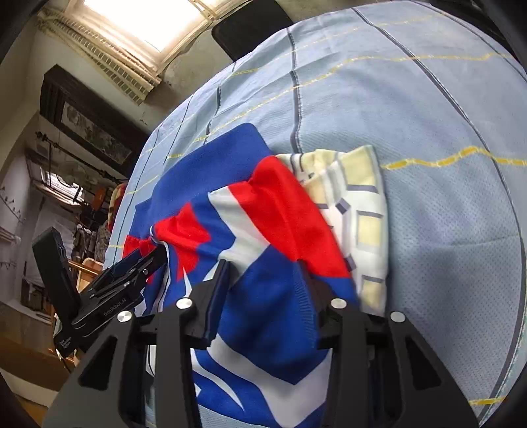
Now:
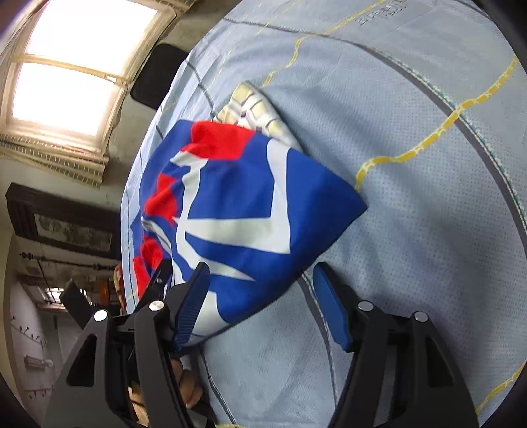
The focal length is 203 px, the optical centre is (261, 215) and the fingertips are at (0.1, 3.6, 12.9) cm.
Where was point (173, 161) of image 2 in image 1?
[212, 200]
